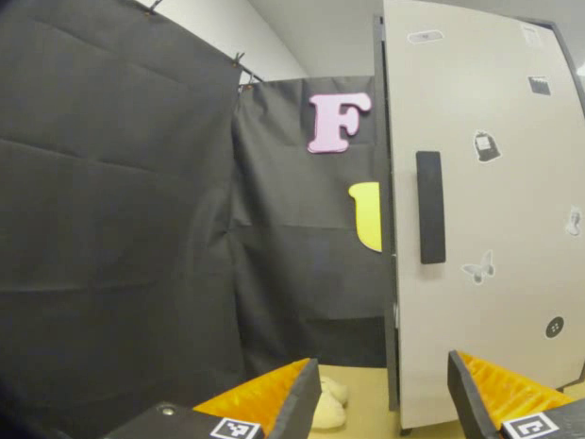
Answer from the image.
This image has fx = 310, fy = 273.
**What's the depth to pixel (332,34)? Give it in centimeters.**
About 249 cm.

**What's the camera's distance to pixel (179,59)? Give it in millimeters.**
Roughly 1044 mm.

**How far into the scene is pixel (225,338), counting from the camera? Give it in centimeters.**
Somewhere near 114 cm.

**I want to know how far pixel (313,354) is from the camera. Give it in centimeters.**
Close to 117 cm.

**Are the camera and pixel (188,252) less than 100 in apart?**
Yep

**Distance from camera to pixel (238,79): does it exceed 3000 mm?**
Nope

